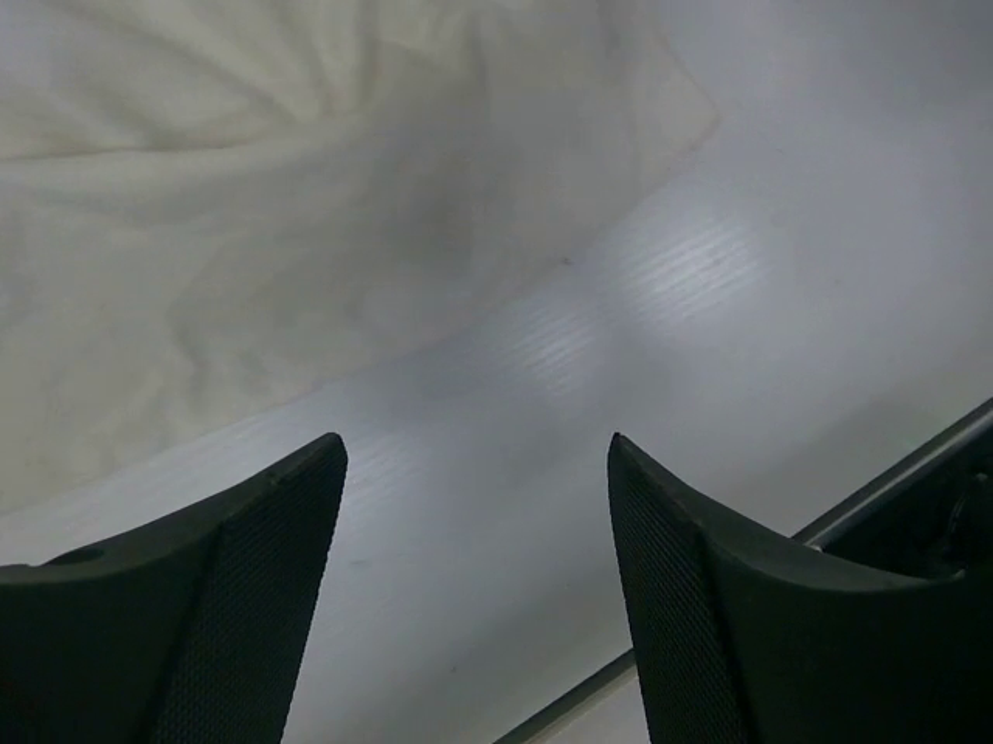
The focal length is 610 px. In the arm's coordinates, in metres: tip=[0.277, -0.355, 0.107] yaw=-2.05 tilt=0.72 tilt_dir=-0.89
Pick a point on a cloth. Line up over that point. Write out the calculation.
Cloth: pixel (264, 197)
Going straight down, the gripper lands at: (406, 370)
Error right in the image ≈ -0.046 m
Error up in the image ≈ 0.062 m
Image right, in the arm's axes = (cos(yaw), sin(yaw)) = (cos(-2.05), sin(-2.05)) = (-0.461, -0.887)
Image up, in the arm's axes = (-sin(yaw), cos(yaw)) = (0.887, -0.461)
Move = error right × image right + error up × image up = -0.046 × (-0.461, -0.887) + 0.062 × (0.887, -0.461) = (0.076, 0.012) m
Target = tip + move = (0.277, -0.355) + (0.076, 0.012) = (0.353, -0.343) m
Distance to move = √(0.076² + 0.012²) = 0.077 m
Lined up before the move (within 0.02 m)? 0.077 ≥ 0.02, so no
